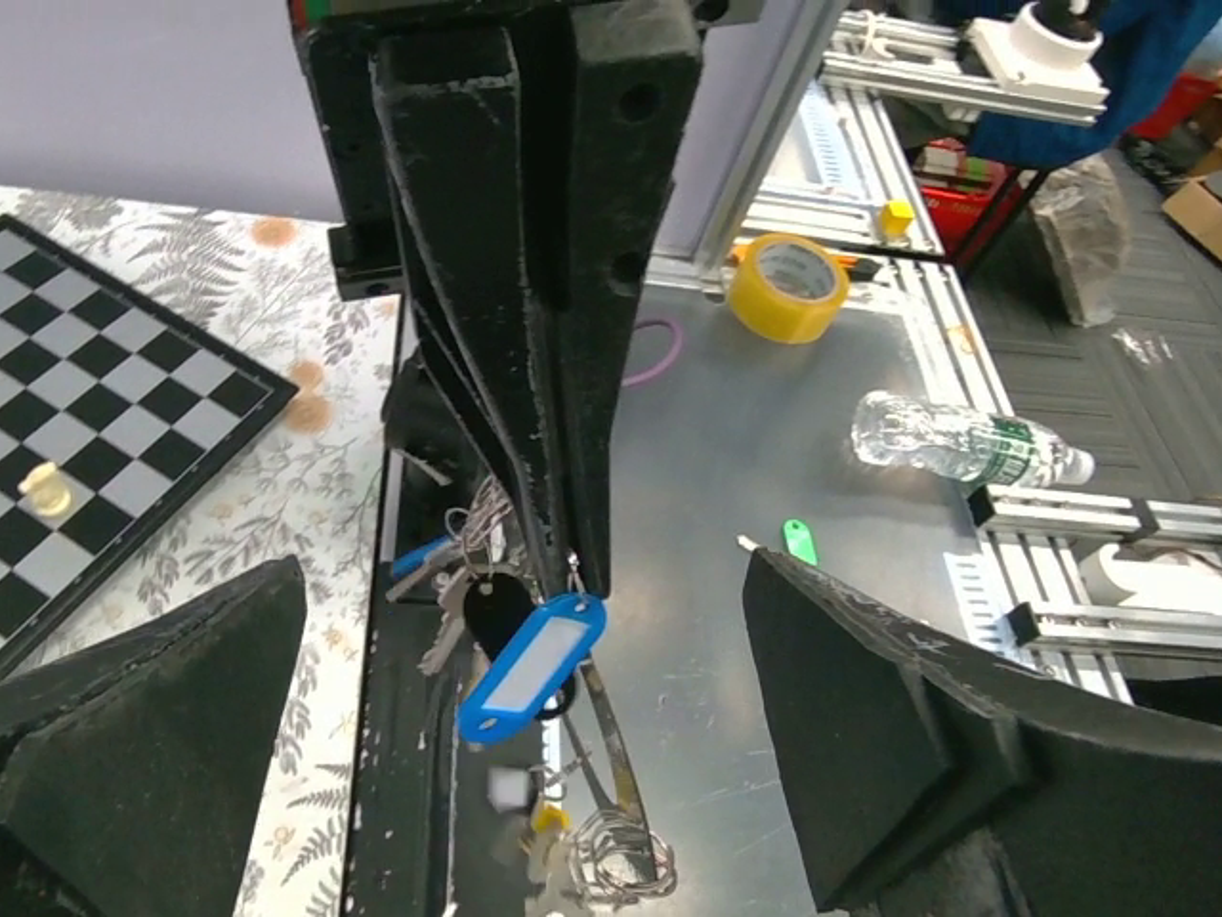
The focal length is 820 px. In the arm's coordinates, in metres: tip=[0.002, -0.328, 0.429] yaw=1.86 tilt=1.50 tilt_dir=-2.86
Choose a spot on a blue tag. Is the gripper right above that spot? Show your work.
Blue tag: pixel (556, 639)
Spot straight below the gripper: (485, 681)
Gap right in the image ≈ 0.015 m
Gap up in the image ≈ 0.007 m
Image right, in the arm's axes = (cos(yaw), sin(yaw)) = (cos(1.86), sin(1.86)) = (-0.285, 0.958)
Image up, in the arm's axes = (-sin(yaw), cos(yaw)) = (-0.958, -0.285)
Move = gap right × image right + gap up × image up = 0.015 × (-0.285, 0.958) + 0.007 × (-0.958, -0.285) = (-0.011, 0.012) m
Target = tip + move = (0.002, -0.328) + (-0.011, 0.012) = (-0.009, -0.316) m
Length of the move = √((-0.011)² + 0.012²) = 0.016 m
Lined up (within 0.02 m)? 0.016 < 0.02, so yes
